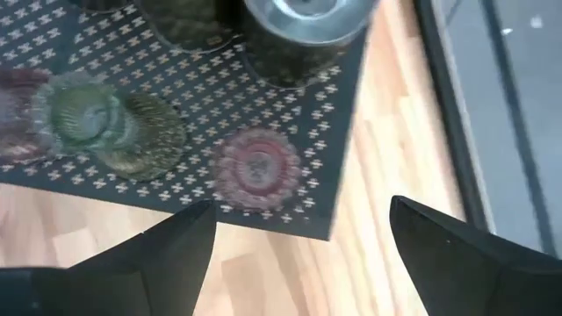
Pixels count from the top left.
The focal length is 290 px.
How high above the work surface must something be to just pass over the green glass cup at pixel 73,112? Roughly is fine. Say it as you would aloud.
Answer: Twenty-two centimetres
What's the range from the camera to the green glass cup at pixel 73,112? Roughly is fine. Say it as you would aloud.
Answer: Fourteen centimetres
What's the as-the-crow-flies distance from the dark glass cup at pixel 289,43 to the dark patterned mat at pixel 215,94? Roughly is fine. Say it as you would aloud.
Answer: Ten centimetres
